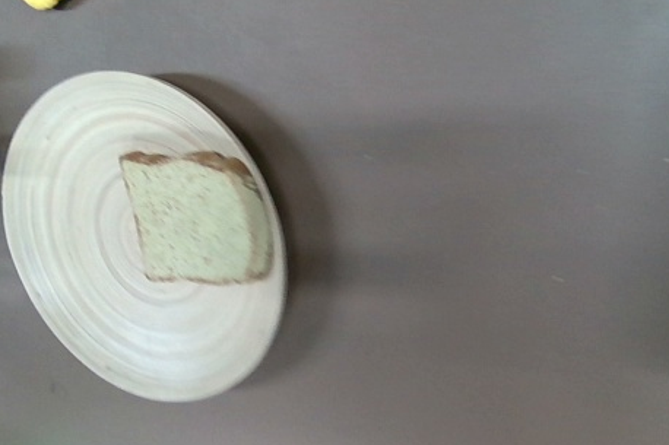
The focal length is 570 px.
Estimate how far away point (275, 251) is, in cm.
44.8
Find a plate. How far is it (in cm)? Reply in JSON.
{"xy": [91, 311], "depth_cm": 56.3}
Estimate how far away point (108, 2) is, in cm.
47.5
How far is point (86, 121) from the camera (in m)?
0.482
